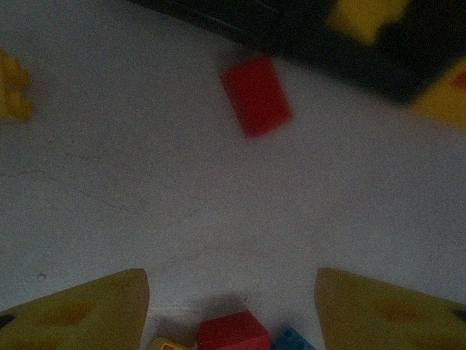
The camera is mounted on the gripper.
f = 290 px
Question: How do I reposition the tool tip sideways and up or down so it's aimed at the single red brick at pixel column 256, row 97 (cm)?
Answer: 1.8 centimeters to the right, 3.6 centimeters up

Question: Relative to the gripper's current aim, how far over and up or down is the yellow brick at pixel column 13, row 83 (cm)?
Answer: 10.5 centimeters to the left, 5.2 centimeters up

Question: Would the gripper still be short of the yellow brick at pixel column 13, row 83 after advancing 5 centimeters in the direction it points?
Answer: Yes

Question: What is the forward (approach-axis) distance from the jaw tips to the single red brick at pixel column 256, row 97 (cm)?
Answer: Approx. 12.4 centimeters

